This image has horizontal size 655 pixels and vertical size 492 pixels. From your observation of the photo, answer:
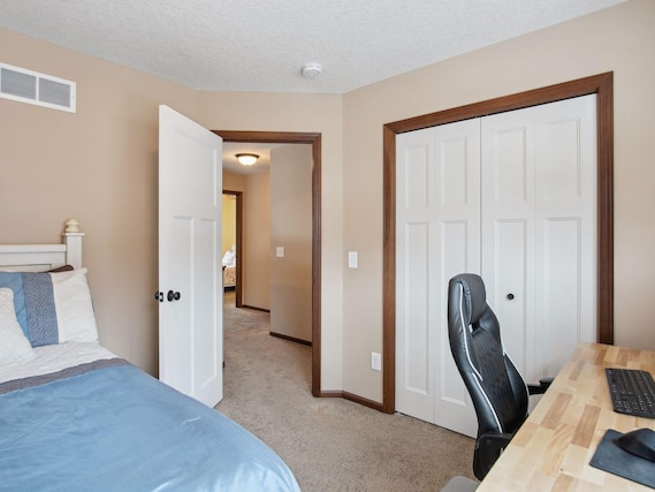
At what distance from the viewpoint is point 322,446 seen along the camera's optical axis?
2.17 meters

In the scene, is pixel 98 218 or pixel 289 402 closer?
pixel 98 218

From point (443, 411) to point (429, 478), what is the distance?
0.59 meters

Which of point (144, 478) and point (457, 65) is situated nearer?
point (144, 478)

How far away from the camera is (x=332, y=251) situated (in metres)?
2.86

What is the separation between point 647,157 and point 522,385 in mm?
1273

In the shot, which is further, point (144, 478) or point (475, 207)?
point (475, 207)

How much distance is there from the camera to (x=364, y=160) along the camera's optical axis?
274cm

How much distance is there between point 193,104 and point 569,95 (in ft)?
8.39

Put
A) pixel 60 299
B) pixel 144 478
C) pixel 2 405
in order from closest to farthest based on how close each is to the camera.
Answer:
pixel 144 478
pixel 2 405
pixel 60 299

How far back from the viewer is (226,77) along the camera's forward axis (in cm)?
257

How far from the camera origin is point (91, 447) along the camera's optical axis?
87 centimetres

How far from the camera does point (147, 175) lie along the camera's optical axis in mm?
2556

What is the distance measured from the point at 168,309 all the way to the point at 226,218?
719 centimetres

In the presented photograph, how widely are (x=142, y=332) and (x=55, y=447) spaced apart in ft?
5.88

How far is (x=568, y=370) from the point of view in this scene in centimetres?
139

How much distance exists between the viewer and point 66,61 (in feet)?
7.10

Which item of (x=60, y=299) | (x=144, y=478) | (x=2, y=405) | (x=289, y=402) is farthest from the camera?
(x=289, y=402)

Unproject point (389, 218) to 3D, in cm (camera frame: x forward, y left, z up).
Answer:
(260, -45, 20)

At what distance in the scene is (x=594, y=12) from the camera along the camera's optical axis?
1873 millimetres

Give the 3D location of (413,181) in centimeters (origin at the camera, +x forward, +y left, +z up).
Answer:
(253, -61, 46)

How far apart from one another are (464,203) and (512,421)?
135 centimetres

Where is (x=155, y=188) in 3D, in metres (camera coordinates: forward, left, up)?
(2.61, 1.30, 0.43)
